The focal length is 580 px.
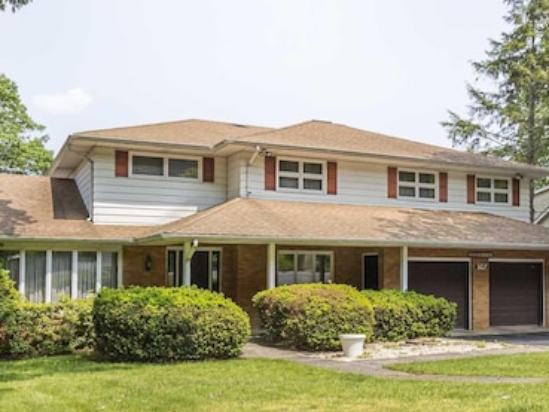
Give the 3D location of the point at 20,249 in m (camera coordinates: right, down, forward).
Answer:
(-6.42, 1.09, 14.35)

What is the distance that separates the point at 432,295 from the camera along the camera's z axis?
17.6 metres

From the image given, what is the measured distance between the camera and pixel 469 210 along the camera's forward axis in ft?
66.3

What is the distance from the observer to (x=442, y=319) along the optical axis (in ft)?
50.7

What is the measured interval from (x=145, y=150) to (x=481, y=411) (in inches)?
481

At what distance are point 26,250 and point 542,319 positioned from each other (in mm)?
16111

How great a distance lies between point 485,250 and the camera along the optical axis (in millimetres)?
18161

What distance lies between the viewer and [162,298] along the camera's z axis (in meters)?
11.8

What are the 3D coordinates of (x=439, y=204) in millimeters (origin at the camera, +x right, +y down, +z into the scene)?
(5499, -27, 19778)

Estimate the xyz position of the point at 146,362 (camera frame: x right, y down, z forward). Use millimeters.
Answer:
(-2578, 3147, 11474)

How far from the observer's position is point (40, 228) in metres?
14.6

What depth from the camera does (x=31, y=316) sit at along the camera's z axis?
43.0ft

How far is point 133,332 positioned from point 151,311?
21.5 inches

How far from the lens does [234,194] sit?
17059 mm

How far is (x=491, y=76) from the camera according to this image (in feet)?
101

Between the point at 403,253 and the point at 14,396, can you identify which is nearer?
the point at 14,396

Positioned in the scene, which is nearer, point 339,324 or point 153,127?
point 339,324

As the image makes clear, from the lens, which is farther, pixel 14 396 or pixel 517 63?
pixel 517 63

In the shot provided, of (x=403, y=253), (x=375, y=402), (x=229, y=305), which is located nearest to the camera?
(x=375, y=402)

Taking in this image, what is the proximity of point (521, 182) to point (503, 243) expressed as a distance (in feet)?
16.7

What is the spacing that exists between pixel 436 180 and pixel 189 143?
8.52 metres

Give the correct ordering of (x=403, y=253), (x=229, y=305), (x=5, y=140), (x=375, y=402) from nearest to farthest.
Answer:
(x=375, y=402) → (x=229, y=305) → (x=403, y=253) → (x=5, y=140)

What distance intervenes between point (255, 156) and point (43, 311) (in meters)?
7.03
